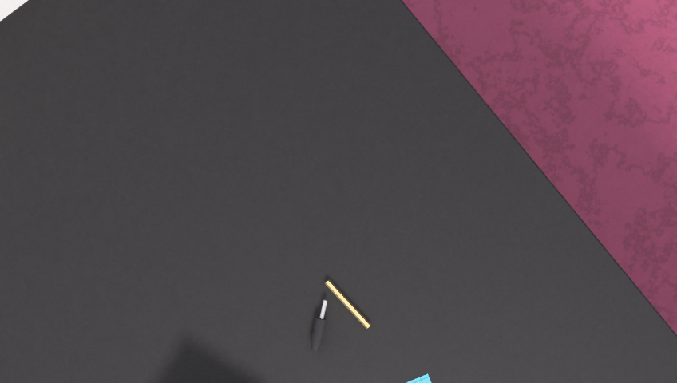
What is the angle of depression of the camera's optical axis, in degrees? 85°
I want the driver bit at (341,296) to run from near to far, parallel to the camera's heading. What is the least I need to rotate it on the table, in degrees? 41°
